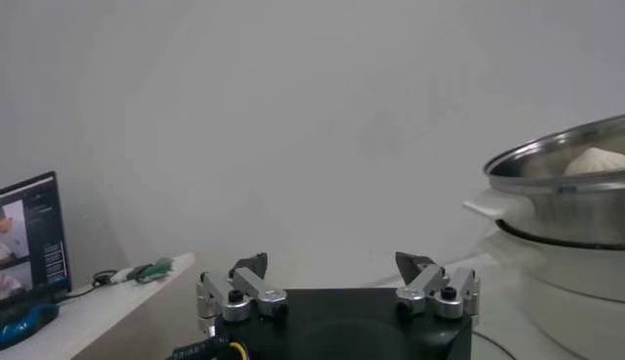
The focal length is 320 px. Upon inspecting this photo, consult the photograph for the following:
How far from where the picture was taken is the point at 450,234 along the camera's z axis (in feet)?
2.22

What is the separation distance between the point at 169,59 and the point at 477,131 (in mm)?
660

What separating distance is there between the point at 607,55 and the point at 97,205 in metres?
1.11

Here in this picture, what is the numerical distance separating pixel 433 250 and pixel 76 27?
0.91m

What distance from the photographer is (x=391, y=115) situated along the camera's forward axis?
65.7 centimetres

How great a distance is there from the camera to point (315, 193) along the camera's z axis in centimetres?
68.8

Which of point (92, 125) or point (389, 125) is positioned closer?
point (389, 125)

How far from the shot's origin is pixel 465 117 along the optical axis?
64.6 centimetres

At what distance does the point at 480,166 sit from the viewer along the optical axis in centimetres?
65.6

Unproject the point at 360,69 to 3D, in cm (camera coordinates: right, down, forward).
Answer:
(9.2, -22.9, 65.2)

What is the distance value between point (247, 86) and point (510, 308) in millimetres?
612

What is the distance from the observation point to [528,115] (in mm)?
635

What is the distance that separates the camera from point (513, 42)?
24.47 inches

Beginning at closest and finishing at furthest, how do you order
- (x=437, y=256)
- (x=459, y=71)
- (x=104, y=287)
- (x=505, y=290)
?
(x=505, y=290) < (x=104, y=287) < (x=459, y=71) < (x=437, y=256)

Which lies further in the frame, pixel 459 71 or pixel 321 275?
pixel 321 275

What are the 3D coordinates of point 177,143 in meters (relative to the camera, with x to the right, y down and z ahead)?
(-0.302, -0.086, 0.700)

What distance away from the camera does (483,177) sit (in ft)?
2.16
